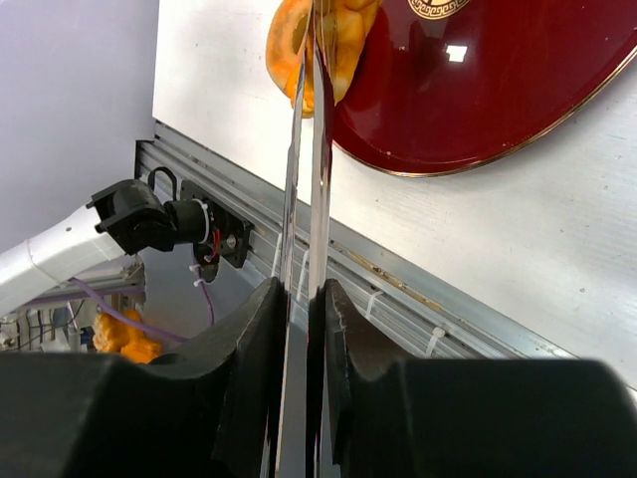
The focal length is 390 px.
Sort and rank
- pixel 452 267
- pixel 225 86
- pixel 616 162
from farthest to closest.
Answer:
pixel 225 86
pixel 452 267
pixel 616 162

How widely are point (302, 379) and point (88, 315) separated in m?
0.81

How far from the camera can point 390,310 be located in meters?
0.36

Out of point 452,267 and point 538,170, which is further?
point 452,267

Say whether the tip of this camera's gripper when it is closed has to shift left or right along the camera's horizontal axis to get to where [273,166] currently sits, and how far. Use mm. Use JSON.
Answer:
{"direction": "left", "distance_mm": 47}

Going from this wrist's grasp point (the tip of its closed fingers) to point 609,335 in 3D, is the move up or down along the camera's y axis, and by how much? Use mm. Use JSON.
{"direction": "down", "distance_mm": 37}

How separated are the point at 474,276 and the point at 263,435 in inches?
9.43

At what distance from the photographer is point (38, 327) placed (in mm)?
1305

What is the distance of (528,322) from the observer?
10.40 inches

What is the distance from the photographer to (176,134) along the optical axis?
0.68 meters

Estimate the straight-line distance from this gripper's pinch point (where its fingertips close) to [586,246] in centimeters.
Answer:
19.0

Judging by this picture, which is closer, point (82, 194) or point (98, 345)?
point (82, 194)

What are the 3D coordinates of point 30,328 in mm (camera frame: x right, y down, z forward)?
(-967, 279, 1290)

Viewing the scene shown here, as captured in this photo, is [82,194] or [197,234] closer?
[197,234]

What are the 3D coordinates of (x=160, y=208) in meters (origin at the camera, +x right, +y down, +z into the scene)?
(-0.201, -0.046, 0.495)

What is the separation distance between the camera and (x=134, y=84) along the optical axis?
0.71 meters

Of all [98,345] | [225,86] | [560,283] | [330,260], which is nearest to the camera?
[560,283]

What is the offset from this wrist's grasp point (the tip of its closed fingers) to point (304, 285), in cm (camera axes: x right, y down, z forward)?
(-1.0, 2.9, 29.1)

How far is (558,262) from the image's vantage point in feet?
0.81

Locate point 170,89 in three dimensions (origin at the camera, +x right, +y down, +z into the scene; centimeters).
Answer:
(-24.8, -26.0, 64.8)

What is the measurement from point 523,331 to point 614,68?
0.561 ft

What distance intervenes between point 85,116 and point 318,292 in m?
0.73

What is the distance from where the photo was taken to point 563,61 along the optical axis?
0.23 metres

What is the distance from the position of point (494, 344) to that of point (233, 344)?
10.32 inches

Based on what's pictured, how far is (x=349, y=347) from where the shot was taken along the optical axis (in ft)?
0.28

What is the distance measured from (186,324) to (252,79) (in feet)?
1.42

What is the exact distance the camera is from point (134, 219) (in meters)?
0.47
